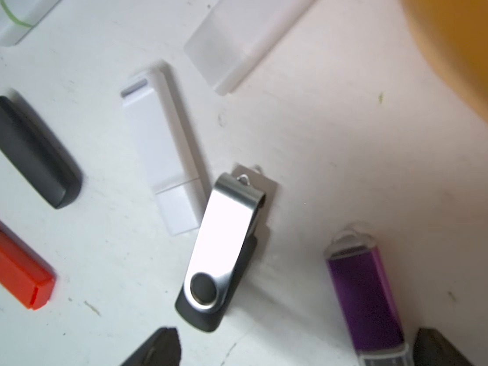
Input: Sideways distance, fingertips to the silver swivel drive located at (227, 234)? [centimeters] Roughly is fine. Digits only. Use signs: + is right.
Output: -2
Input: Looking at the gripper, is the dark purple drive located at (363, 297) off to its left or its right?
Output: right
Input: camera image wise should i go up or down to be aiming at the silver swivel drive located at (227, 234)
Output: up
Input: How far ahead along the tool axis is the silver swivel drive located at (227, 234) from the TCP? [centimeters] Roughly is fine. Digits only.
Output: 2
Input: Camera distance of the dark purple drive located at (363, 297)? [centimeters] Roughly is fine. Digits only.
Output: 9
